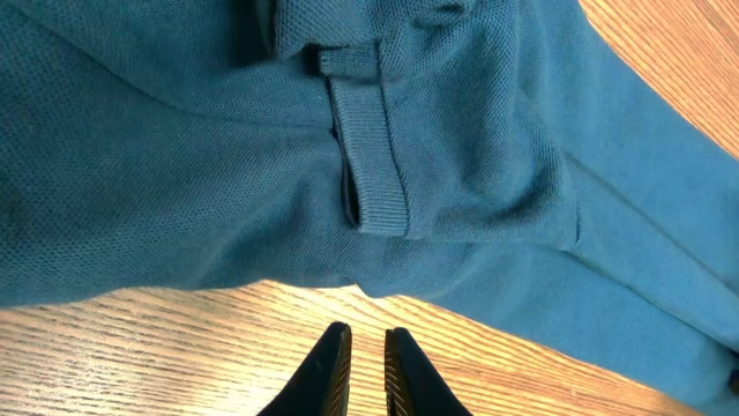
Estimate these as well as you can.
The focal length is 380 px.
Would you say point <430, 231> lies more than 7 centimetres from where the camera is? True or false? true
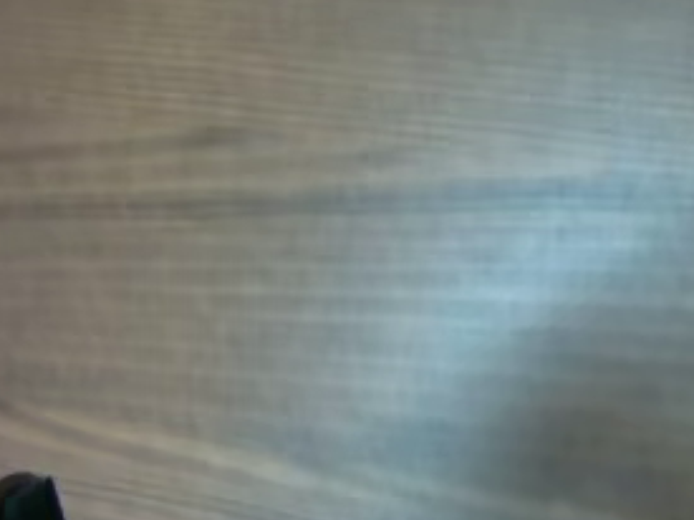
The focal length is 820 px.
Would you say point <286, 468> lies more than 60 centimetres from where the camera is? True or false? false
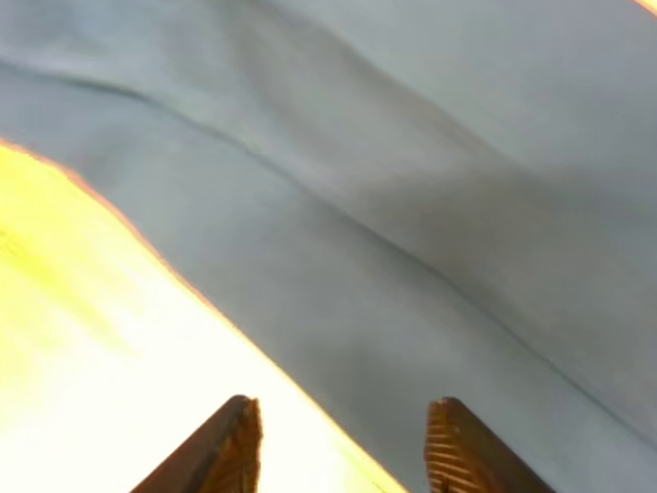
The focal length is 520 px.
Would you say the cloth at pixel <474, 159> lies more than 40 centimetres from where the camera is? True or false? false
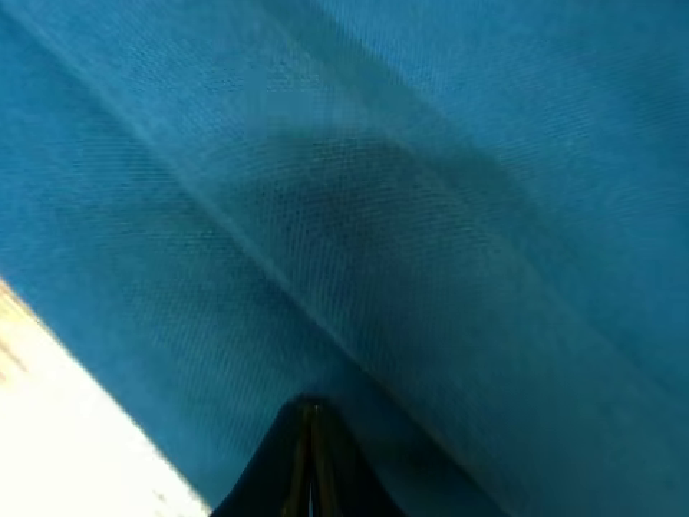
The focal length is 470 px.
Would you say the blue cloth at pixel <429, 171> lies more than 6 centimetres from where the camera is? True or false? true
